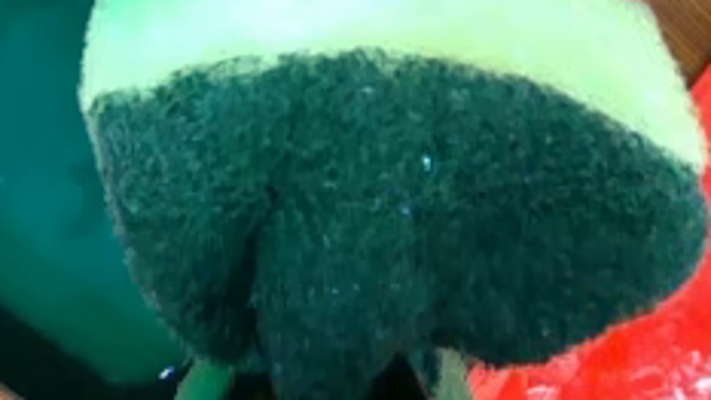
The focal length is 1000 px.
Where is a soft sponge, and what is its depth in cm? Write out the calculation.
Pixel: (398, 138)
Opposite edges: (113, 213), (675, 68)
Span in pixels = √((675 - 113)² + (213 - 68)²) = 580 px
True span ≈ 4.5 cm
Distance from the camera = focal length × true span / span in pixels = 1000 × 4.5 / 580 = 7.8 cm
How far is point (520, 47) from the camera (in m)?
0.07
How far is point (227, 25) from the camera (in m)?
0.07
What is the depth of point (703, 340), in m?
0.33
